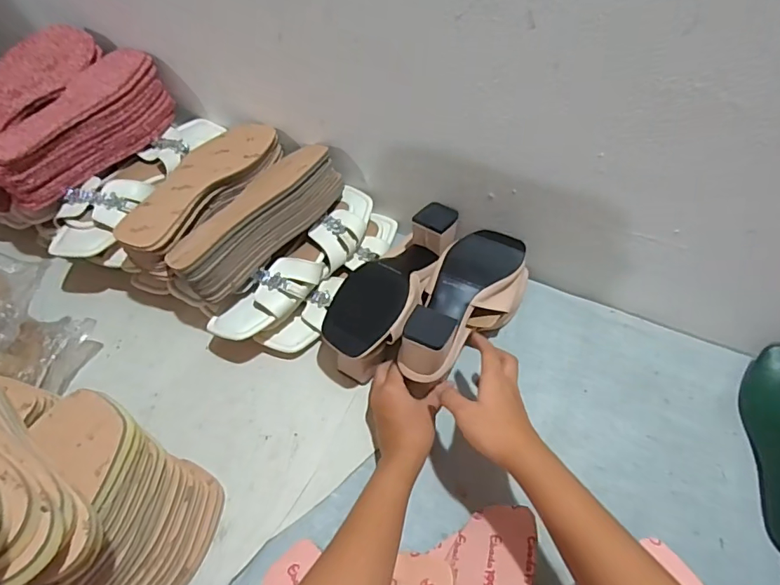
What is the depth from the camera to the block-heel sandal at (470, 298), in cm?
58.3
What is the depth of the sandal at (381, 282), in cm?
60.8
